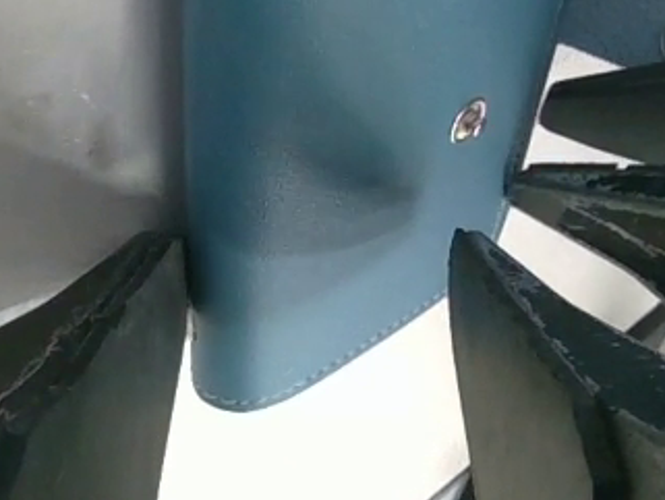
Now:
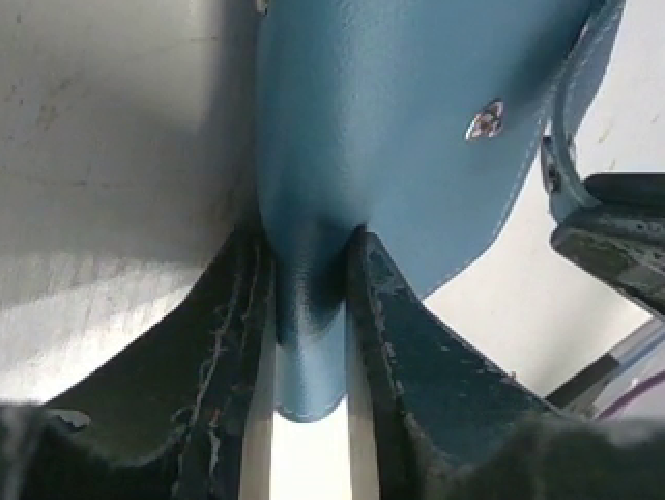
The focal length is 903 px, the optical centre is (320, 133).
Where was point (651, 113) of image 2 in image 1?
hidden
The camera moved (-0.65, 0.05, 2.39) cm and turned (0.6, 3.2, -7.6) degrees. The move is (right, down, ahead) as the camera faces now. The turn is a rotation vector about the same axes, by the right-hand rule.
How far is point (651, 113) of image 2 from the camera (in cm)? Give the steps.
Match in image 1: hidden, so can't triangulate
Estimated depth: about 26.9 cm
